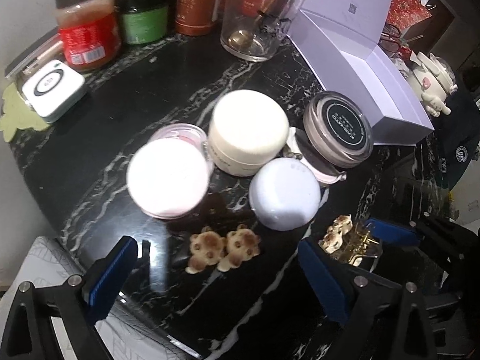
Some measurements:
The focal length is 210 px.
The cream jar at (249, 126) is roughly 0.046 m across.
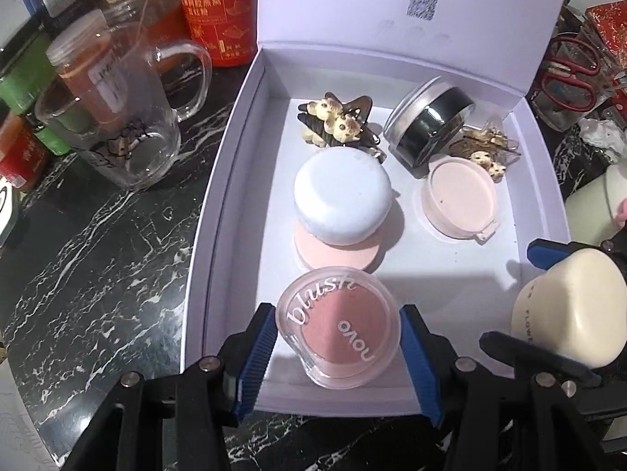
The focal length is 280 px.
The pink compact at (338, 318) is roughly 0.048 m across.
